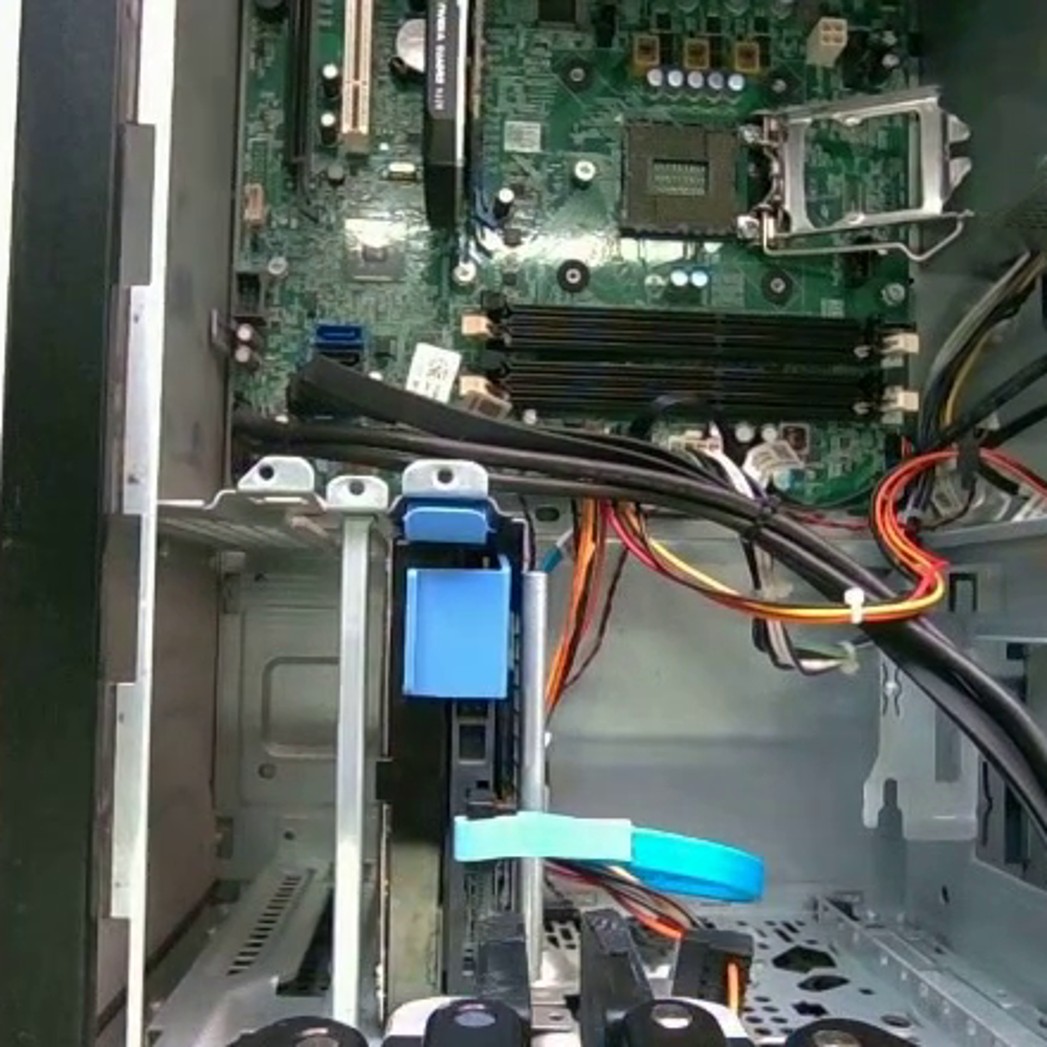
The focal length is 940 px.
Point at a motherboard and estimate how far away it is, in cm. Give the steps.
Pixel: (500, 191)
Endpoints: (236, 238), (888, 251)
Size in the image = √((888 − 236)² + (251 − 238)²) = 652 px
Real size ≈ 23.1 cm
Distance = focal length × real size / size in the image = 940 × 23.1 / 652 = 33.3 cm
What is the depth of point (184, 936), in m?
0.264
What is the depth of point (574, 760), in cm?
35.0
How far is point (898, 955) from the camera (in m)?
0.282
